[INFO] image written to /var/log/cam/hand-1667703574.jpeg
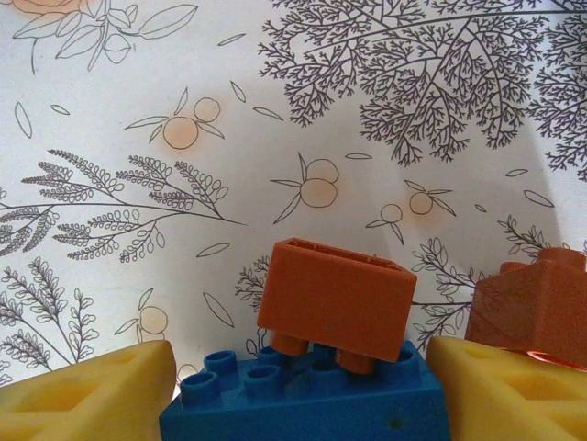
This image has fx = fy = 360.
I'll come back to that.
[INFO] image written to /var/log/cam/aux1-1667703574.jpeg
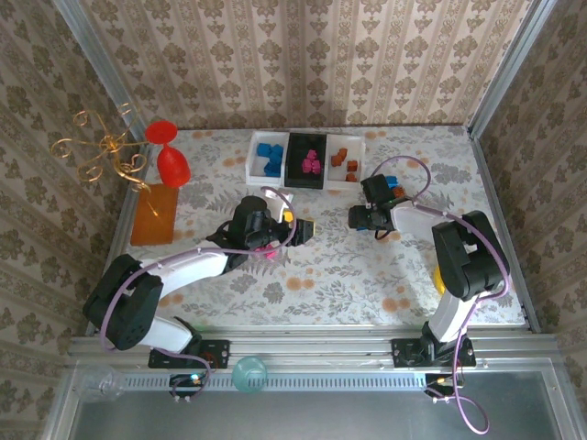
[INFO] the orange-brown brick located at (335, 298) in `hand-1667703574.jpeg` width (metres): 0.030
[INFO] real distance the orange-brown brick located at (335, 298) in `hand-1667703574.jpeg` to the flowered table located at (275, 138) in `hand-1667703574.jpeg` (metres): 0.056
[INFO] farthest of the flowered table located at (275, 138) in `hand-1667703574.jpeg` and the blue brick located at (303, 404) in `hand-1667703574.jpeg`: flowered table
